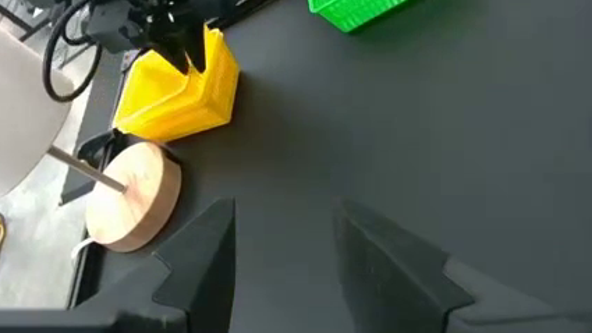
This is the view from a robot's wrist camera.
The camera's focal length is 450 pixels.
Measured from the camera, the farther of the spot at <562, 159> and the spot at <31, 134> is the spot at <31, 134>.
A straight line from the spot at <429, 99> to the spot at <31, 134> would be 383 mm long.
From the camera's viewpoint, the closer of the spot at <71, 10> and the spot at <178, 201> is the spot at <71, 10>.
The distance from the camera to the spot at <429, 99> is 421 mm.
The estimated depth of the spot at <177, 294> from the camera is 61 mm.
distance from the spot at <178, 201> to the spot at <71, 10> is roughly 277 mm
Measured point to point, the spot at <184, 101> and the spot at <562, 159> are 387 mm apart.
